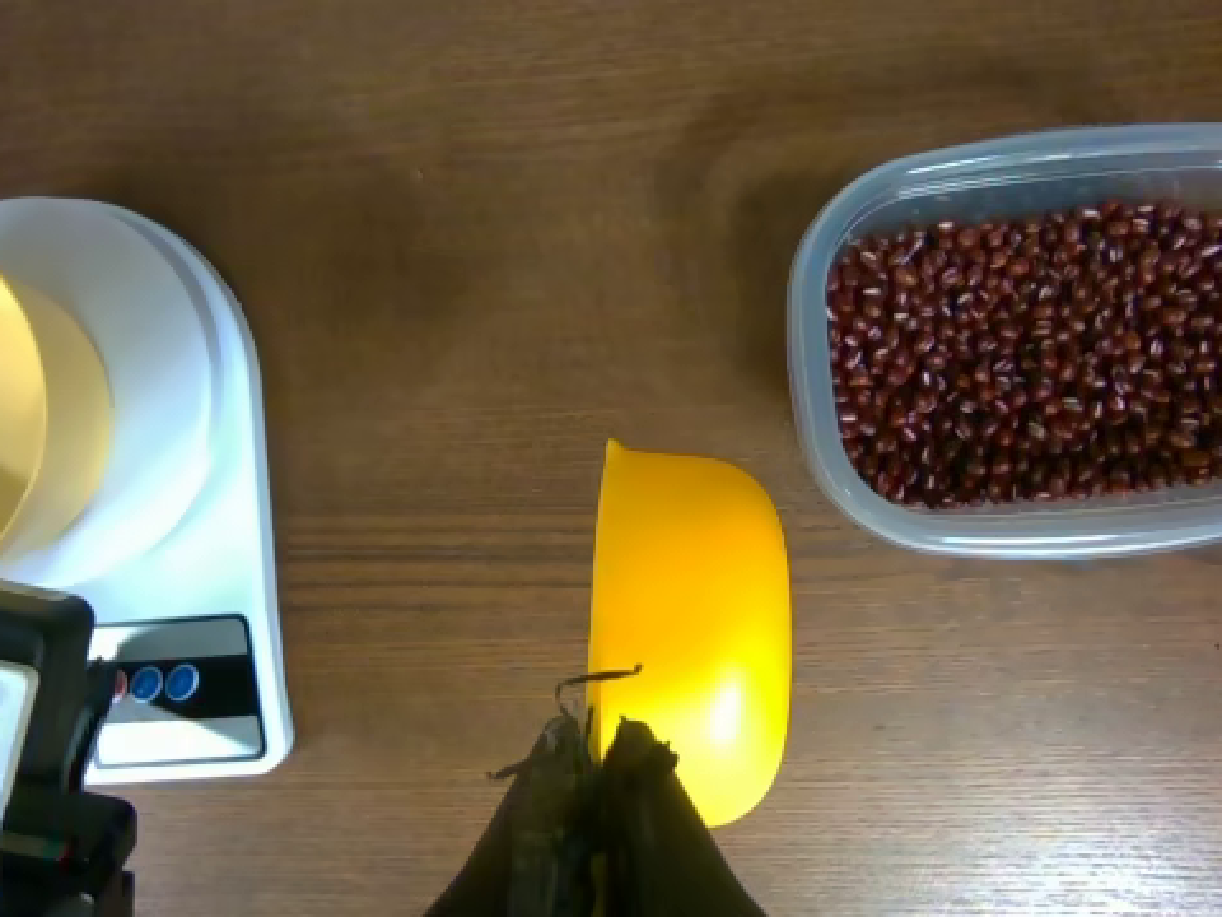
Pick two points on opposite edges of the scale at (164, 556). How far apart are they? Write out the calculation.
Real size ≈ 21.7 cm
Opposite edges: (87, 202), (159, 781)
Apparent size = √((159 - 87)² + (781 - 202)²) = 583 px
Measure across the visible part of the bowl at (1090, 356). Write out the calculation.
Real size ≈ 12.2 cm
Opposite edges: (1071, 130), (1107, 553)
Apparent size = √((1107 - 1071)² + (553 - 130)²) = 425 px
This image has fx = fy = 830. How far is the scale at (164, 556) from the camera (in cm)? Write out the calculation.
Depth = focal length · real size / apparent size = 830 · 21.7 / 583 = 30.9 cm
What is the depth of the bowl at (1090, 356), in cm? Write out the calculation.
Depth = focal length · real size / apparent size = 830 · 12.2 / 425 = 23.8 cm
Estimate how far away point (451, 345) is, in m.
0.33
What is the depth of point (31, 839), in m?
0.21
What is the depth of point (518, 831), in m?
0.07
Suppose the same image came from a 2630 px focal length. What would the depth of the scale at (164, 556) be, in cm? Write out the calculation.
Depth = focal length · real size / apparent size = 2630 · 21.7 / 583 = 97.9 cm
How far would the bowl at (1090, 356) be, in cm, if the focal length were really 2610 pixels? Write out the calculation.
Depth = focal length · real size / apparent size = 2610 · 12.2 / 425 = 74.9 cm
